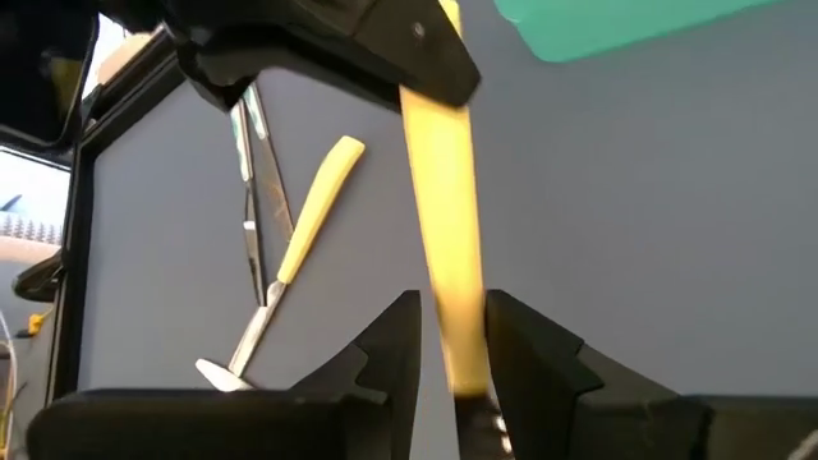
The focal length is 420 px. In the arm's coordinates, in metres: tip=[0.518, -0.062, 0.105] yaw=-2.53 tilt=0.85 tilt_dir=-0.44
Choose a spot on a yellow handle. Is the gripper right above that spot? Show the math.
Yellow handle: at (440, 192)
Where the gripper would land: (450, 306)
Gap right in the picture ≈ 0.005 m, after correcting for the viewing angle (in raw pixels, the point is left of the landing spot)
Gap up in the picture ≈ 0.025 m
Picture right, in the arm's axes = (cos(yaw), sin(yaw)) = (cos(-2.53), sin(-2.53)) = (-0.819, -0.574)
Picture up, in the arm's axes = (-sin(yaw), cos(yaw)) = (0.574, -0.819)
Move = gap right * picture right + gap up * picture up = 0.005 * (-0.819, -0.574) + 0.025 * (0.574, -0.819) = (0.010, -0.023) m
New position = tip + move = (0.518, -0.062) + (0.010, -0.023) = (0.528, -0.085) m
Length of the move = sqrt(0.010^2 + (-0.023)^2) = 0.025 m
Lined up (within 0.02 m)? 0.025 >= 0.02, so no
